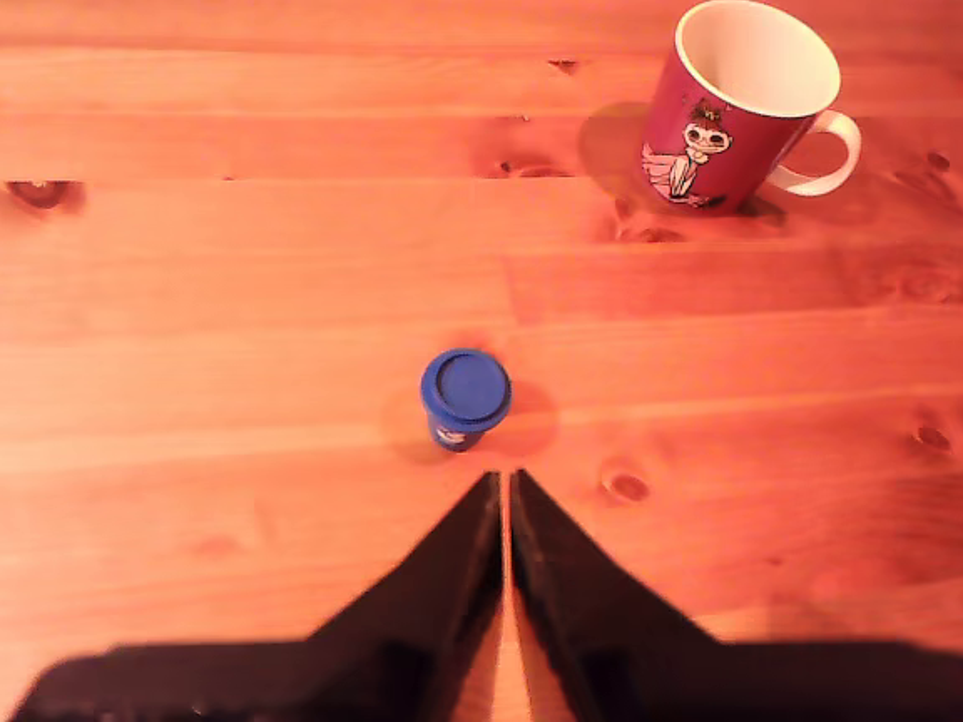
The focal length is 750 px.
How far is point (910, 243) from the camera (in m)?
0.431
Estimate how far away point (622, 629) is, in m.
0.077
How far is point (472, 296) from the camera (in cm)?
37.1
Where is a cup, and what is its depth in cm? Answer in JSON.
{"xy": [748, 82], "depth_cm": 41.1}
